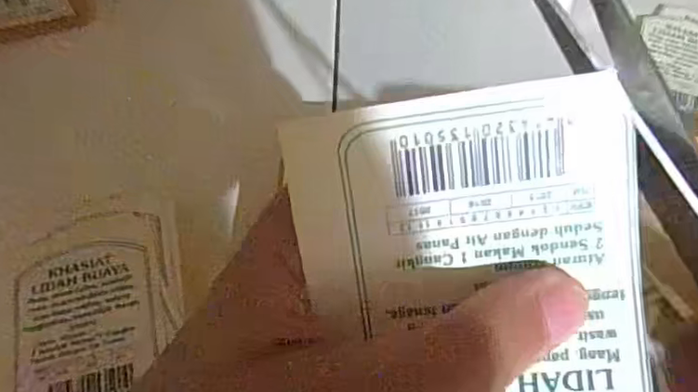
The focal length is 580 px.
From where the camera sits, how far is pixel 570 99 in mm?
106

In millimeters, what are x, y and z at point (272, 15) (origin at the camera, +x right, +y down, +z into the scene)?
(-45, -106, 345)

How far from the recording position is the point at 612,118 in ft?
0.347

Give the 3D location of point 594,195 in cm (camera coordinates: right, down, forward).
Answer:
(4.7, 0.0, 10.9)

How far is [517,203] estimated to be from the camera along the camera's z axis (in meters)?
0.111

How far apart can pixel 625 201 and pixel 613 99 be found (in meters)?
0.020

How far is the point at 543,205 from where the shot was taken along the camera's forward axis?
0.363ft

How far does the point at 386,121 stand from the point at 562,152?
0.034 m

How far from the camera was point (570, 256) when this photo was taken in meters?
0.112

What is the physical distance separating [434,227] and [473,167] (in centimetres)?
1.4

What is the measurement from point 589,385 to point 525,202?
39 mm

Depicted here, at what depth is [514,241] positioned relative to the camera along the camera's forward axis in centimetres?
11.2

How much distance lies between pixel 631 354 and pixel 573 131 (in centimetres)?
4.5

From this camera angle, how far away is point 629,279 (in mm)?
111

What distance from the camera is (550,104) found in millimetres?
106

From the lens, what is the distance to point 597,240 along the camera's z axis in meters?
0.111

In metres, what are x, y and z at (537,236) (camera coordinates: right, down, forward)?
(0.037, 0.008, 0.112)

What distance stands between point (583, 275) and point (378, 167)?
0.046 metres
